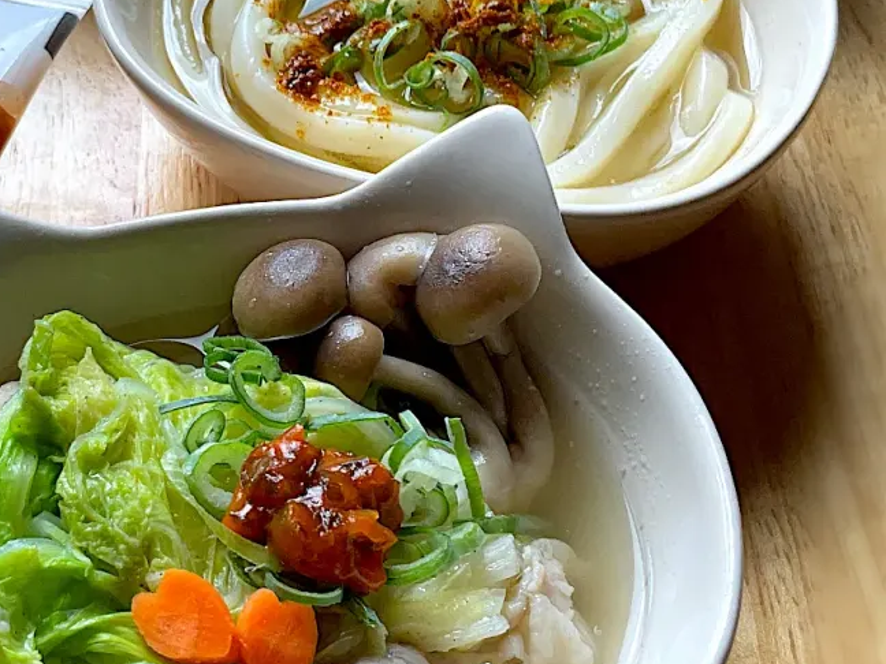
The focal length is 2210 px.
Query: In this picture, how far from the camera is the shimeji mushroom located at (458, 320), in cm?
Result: 37.2 centimeters
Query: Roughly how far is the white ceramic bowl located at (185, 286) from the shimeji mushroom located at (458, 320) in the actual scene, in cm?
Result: 5.3 centimeters
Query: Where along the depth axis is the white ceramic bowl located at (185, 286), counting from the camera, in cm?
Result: 39.7 centimeters
